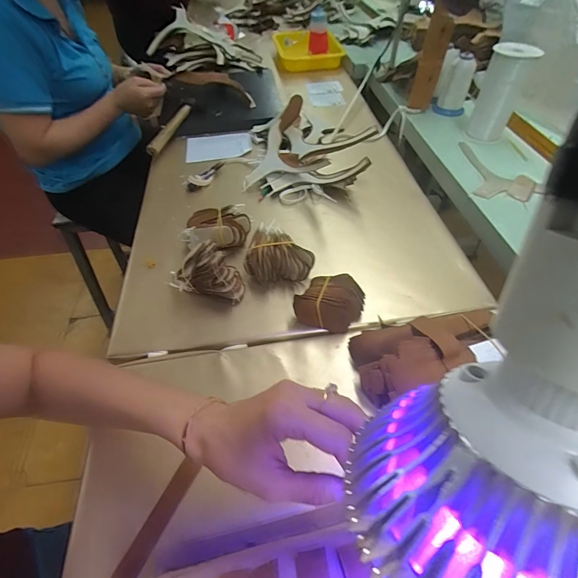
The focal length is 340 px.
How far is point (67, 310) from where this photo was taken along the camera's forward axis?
140.0 cm

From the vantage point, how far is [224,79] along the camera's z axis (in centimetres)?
78.7

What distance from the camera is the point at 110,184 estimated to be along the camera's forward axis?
31.98 inches

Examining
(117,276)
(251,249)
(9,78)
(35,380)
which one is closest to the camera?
(35,380)

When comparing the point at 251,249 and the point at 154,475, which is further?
the point at 251,249

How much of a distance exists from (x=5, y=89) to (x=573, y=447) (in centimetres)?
87.3

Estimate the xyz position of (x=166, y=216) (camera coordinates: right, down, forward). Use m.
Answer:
(-0.210, -0.123, 0.577)

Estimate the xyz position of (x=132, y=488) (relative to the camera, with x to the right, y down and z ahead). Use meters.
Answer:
(-0.156, 0.198, 0.337)

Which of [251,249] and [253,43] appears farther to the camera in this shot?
[253,43]

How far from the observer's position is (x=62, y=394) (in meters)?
0.299

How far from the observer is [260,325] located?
459 millimetres

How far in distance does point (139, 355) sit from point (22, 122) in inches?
20.93

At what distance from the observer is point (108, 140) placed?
0.779 meters

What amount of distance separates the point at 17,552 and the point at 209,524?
0.735ft

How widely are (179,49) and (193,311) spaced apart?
0.871 m

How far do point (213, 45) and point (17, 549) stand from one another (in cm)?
113.4

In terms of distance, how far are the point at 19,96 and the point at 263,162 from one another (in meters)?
0.455

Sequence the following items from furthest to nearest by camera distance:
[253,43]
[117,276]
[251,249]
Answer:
[117,276], [253,43], [251,249]

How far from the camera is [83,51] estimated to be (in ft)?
2.265

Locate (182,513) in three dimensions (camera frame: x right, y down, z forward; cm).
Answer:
(-10.1, 21.3, 32.1)

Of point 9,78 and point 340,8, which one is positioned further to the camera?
point 340,8

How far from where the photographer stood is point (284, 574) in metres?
0.214

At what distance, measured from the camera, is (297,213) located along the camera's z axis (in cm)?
59.1
